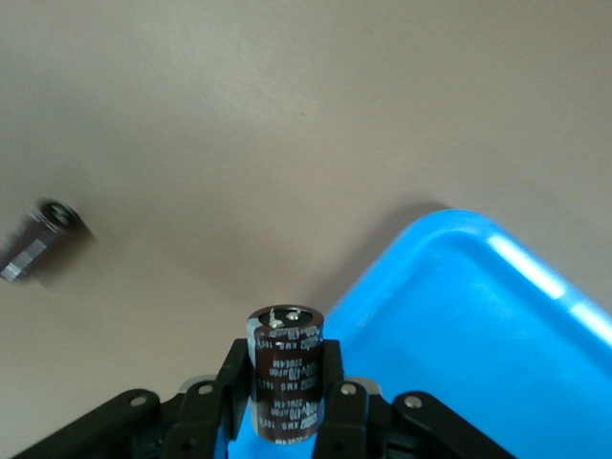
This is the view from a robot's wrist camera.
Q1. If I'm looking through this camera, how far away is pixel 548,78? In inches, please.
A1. Pixel 548,78 sits about 9.0 inches away.

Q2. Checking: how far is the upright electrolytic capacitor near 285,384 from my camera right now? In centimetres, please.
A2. Maybe 13.6 centimetres.

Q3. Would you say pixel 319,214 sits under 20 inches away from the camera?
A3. yes

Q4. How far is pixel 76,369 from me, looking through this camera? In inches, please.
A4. About 11.6 inches from the camera.

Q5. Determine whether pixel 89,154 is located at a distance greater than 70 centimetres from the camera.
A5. no

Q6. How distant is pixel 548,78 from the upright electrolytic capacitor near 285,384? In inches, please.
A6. Estimated: 9.4 inches.

